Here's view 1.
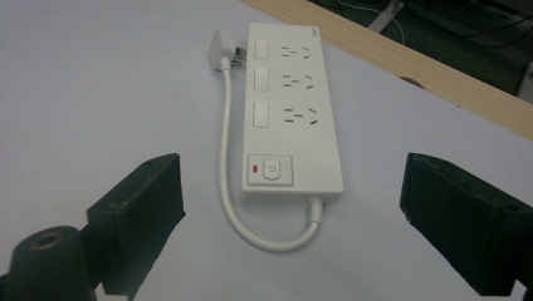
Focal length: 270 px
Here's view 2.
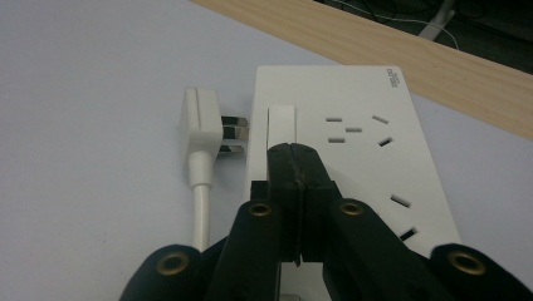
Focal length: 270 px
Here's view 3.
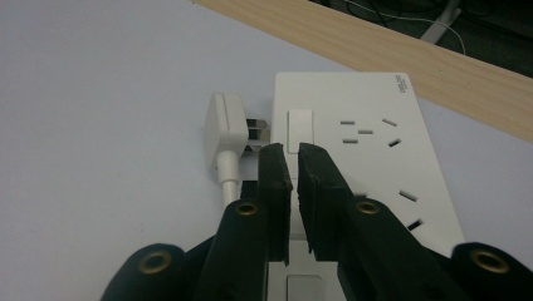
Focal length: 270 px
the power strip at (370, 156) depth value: 0.139 m
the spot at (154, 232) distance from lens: 0.147 m
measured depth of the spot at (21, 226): 0.152 m
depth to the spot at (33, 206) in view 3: 0.158 m
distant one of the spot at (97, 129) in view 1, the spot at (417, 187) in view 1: the spot at (97, 129) in view 1
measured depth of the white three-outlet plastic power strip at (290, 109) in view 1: 0.261 m
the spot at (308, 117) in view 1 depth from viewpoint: 0.258 m
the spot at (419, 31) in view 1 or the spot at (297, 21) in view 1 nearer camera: the spot at (297, 21) in view 1
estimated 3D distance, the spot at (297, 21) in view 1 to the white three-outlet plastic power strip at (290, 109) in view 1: 0.210 m
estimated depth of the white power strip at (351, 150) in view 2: 0.127 m
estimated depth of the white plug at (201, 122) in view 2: 0.128 m
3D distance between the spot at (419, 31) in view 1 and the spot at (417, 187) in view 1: 1.721 m
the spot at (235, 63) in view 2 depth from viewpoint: 0.202 m
